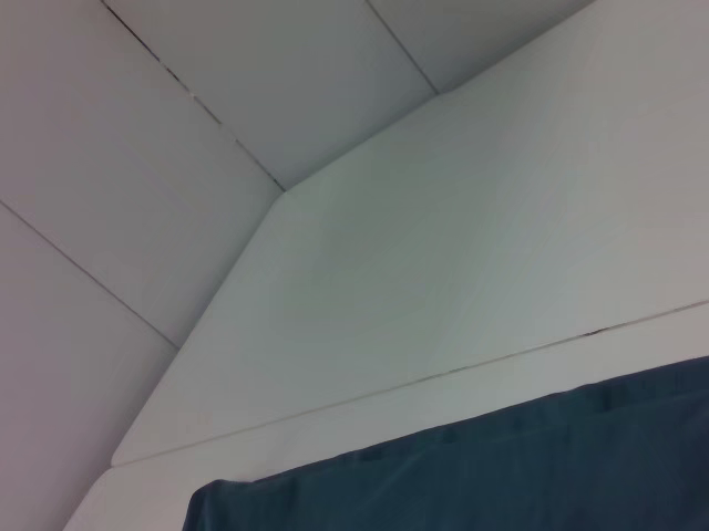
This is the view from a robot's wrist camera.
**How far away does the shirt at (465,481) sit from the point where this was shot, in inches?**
about 16.0 inches

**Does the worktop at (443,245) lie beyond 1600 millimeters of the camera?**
no

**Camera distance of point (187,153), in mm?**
about 1127 millimeters

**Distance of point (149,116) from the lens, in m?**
about 1.084 meters

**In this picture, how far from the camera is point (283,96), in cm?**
about 110.8 centimeters

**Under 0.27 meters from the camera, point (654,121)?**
no

